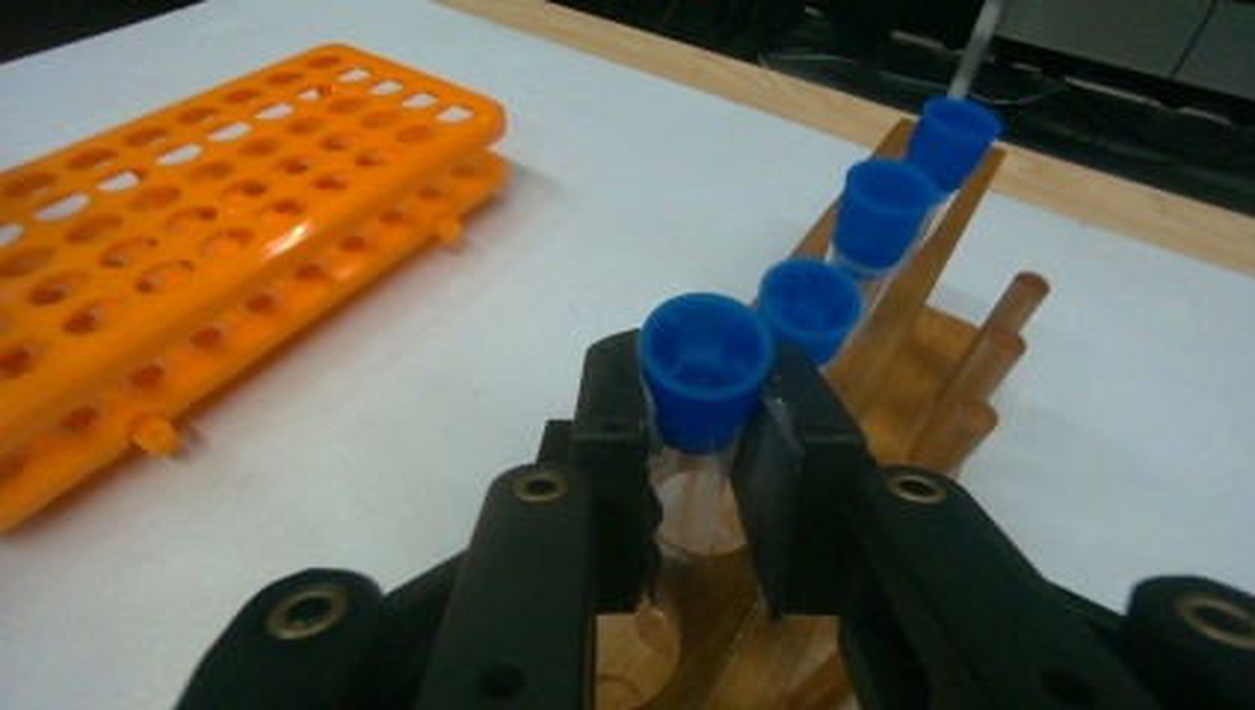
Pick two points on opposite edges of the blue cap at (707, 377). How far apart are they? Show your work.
Actual size ~ 2.2 cm
Edge pixels: (707, 294), (707, 451)
Apparent size = 451 - 294 = 157 px
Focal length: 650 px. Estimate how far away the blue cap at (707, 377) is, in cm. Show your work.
Distance from the camera = focal length * actual size / apparent size = 650 * 2.2 / 157 = 9.1 cm
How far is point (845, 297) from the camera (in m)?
0.083
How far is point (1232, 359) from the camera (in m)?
0.262
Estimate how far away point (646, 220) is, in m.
0.316
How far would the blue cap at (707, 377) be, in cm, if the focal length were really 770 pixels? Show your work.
Distance from the camera = focal length * actual size / apparent size = 770 * 2.2 / 157 = 10.8 cm
